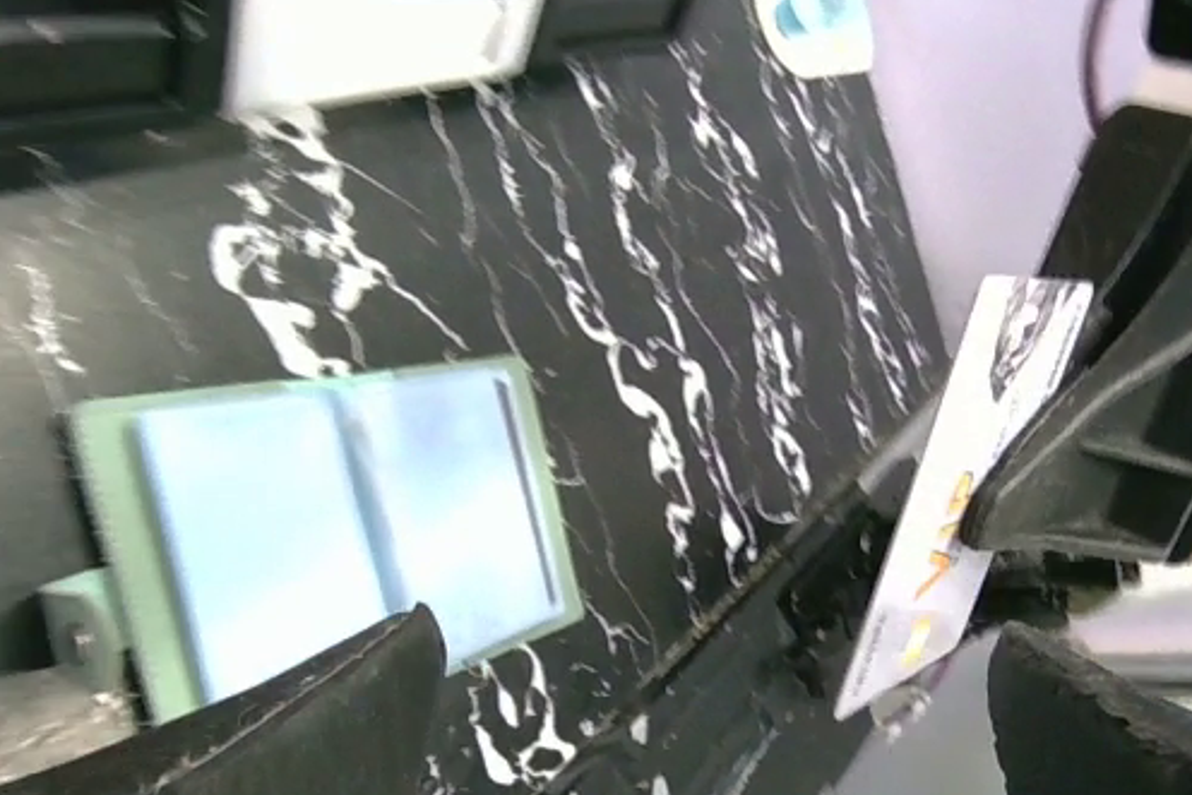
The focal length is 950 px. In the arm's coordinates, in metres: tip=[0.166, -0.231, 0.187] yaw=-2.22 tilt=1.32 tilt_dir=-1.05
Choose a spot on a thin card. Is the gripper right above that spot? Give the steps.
Thin card: pixel (1022, 325)
Where the gripper would land: (176, 662)
Error right in the image ≈ 0.035 m
Error up in the image ≈ 0.055 m
Image right, in the arm's axes = (cos(yaw), sin(yaw)) = (cos(-2.22), sin(-2.22)) = (-0.605, -0.797)
Image up, in the arm's axes = (-sin(yaw), cos(yaw)) = (0.797, -0.605)
Move = error right · image right + error up · image up = 0.035 · (-0.605, -0.797) + 0.055 · (0.797, -0.605) = (0.023, -0.061) m
Goal = tip + move = (0.166, -0.231) + (0.023, -0.061) = (0.189, -0.292) m
Distance to move = √(0.023² + (-0.061)²) = 0.065 m
Lined up (within 0.02 m)? 0.065 ≥ 0.02, so no
